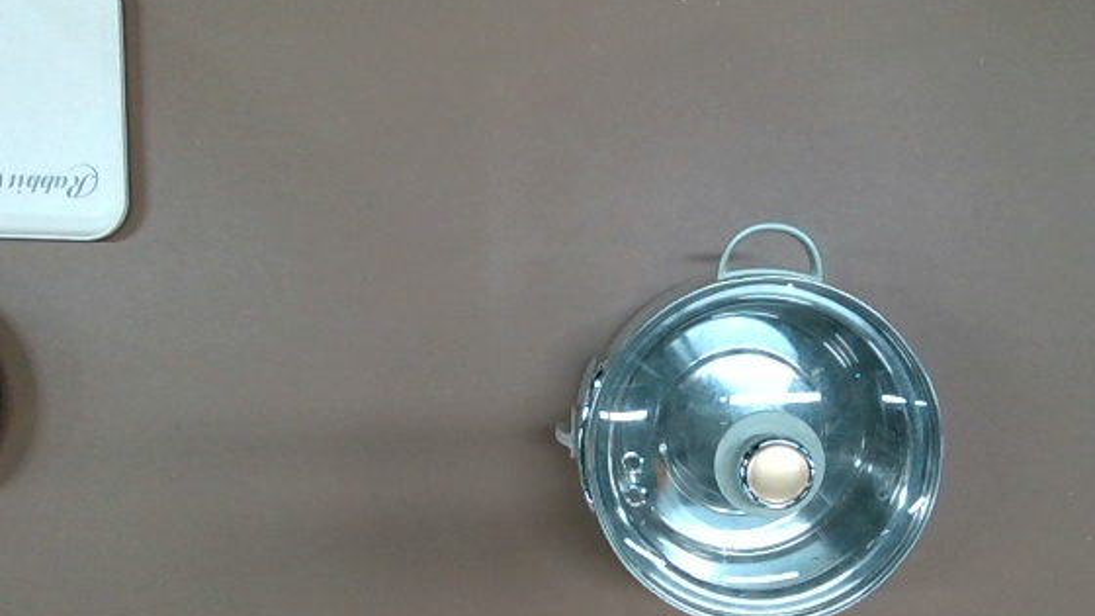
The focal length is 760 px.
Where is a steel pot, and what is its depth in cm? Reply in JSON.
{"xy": [753, 437], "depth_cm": 47.0}
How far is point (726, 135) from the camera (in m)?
0.620
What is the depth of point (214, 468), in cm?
64.7
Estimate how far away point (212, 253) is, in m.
0.629
